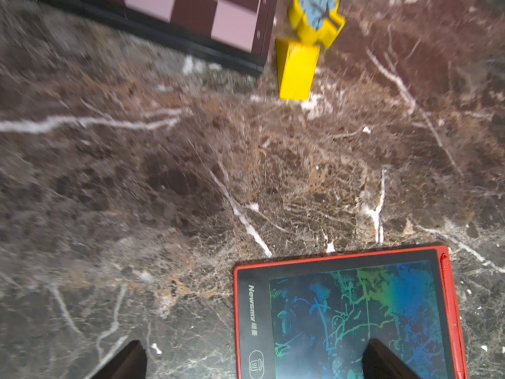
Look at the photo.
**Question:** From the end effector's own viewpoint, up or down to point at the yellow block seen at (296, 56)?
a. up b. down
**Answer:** a

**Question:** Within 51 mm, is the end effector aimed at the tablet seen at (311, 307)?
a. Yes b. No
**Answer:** b

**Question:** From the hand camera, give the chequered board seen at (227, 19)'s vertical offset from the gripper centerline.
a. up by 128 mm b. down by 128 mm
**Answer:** a

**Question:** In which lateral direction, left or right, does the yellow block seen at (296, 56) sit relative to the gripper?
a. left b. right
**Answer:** b

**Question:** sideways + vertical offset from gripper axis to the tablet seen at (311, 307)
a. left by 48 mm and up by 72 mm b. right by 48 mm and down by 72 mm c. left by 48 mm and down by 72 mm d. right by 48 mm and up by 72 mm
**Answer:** b

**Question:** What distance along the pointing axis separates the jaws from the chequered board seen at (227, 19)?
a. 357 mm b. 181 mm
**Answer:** b

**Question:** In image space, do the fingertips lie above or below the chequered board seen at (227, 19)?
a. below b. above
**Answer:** a

